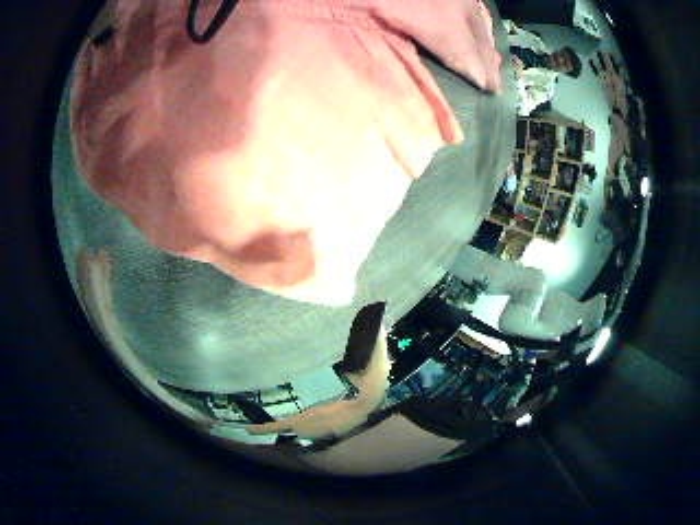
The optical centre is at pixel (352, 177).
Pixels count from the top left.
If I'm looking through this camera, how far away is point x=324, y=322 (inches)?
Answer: 4.1
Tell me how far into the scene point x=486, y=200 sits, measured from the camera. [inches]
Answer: 11.1
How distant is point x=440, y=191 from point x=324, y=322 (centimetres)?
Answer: 15.5
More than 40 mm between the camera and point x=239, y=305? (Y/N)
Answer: Y
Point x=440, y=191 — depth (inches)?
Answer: 5.8
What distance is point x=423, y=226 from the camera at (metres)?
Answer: 0.143
